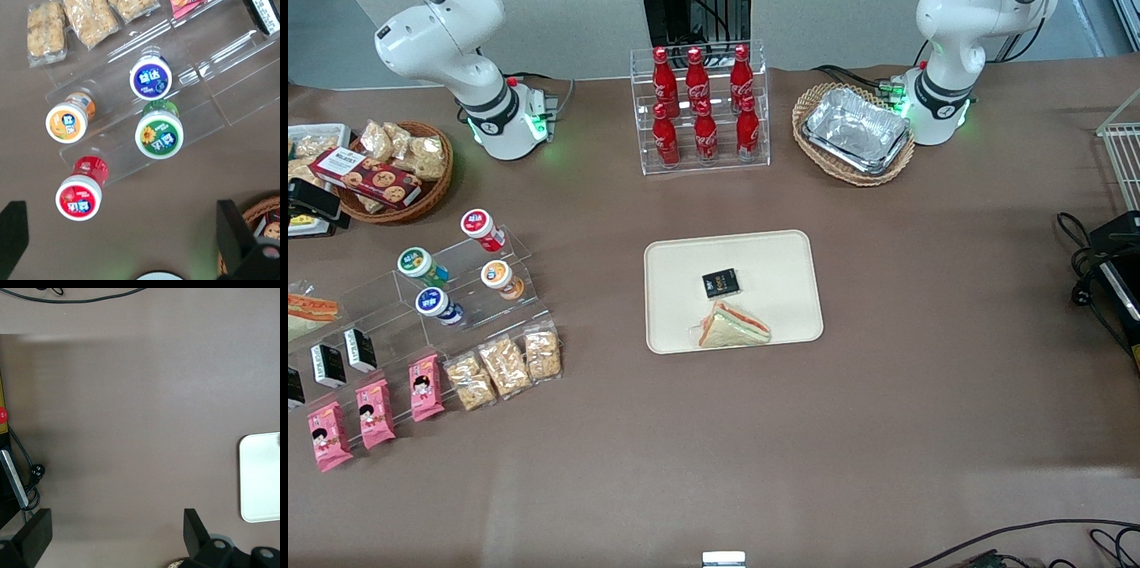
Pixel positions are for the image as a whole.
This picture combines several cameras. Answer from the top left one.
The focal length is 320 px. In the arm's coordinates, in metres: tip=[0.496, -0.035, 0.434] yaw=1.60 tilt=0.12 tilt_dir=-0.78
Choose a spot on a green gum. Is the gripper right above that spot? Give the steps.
Green gum: pixel (159, 135)
Going straight down, the gripper lands at: (156, 89)
Offset right in the image ≈ 0.005 m
Offset up in the image ≈ -0.041 m
Image right, in the arm's axes = (cos(yaw), sin(yaw)) = (cos(1.60), sin(1.60)) = (-0.029, 1.000)
Image up, in the arm's axes = (-sin(yaw), cos(yaw)) = (-1.000, -0.029)
Move = offset right · image right + offset up · image up = 0.005 · (-0.029, 1.000) + (-0.041) · (-1.000, -0.029) = (0.041, 0.006) m
Goal = tip + move = (0.496, -0.035) + (0.041, 0.006) = (0.537, -0.029) m
Distance to move = √(0.041² + 0.006²) = 0.041 m
Lined up (within 0.02 m)? 0.041 ≥ 0.02, so no
